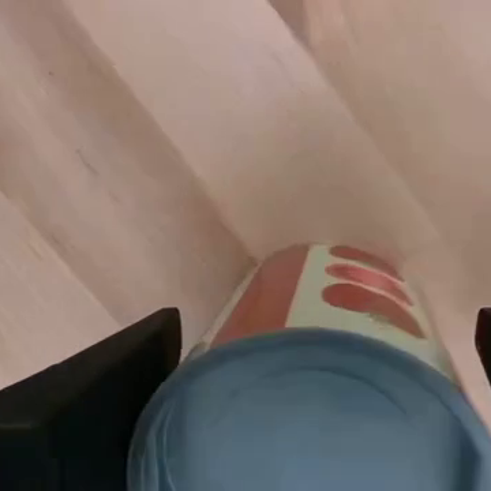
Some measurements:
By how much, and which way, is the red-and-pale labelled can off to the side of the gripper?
Left by 0.4 cm
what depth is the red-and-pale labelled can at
8.9 cm
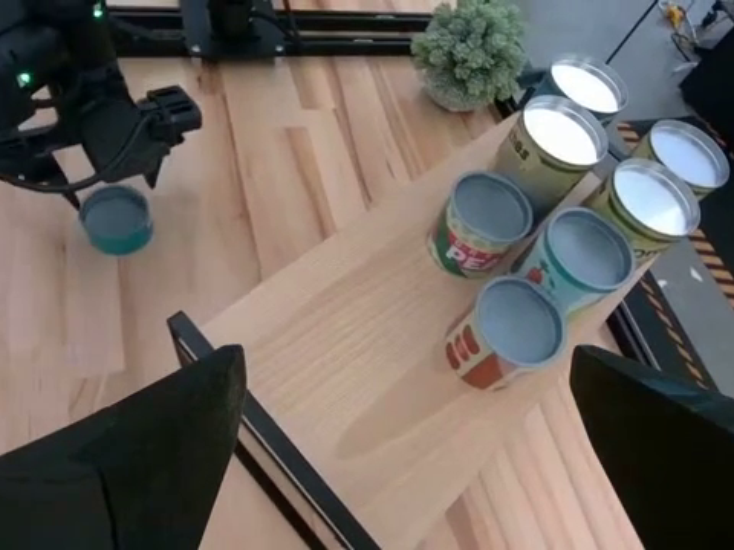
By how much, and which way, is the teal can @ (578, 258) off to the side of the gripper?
Right by 13.0 cm
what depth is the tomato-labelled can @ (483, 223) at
36.2 cm
